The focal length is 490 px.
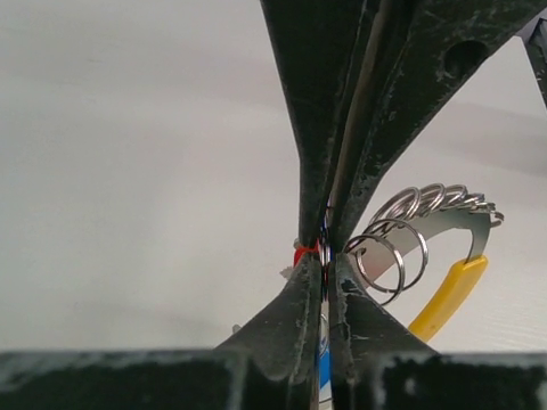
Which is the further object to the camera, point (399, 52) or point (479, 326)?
point (479, 326)

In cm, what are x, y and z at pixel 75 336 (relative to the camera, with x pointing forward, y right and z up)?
(27.3, -10.3, -7.0)

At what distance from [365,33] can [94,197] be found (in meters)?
0.295

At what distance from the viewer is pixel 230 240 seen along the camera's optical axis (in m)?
0.326

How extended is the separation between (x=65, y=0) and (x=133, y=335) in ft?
1.389

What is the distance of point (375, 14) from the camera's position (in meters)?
0.085

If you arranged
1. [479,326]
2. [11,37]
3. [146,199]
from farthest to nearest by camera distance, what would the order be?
[11,37] > [146,199] > [479,326]

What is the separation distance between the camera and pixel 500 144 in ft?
1.400

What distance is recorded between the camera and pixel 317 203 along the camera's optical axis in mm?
130

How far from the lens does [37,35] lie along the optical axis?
1.619ft

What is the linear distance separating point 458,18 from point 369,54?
0.063 ft

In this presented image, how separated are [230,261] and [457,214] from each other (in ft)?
0.583

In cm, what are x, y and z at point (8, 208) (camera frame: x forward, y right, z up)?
(33.5, -16.8, -0.3)

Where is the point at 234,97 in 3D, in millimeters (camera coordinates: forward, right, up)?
(446, -34, 96)

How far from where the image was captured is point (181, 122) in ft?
1.360

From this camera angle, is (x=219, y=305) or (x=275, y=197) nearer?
(x=219, y=305)

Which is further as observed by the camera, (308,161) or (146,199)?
(146,199)

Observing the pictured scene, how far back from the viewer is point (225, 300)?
0.293 m

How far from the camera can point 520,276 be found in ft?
1.045

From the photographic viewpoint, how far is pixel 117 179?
1.185 ft

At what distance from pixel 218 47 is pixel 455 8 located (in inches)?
18.06

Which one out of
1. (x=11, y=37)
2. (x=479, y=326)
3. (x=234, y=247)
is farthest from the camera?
(x=11, y=37)
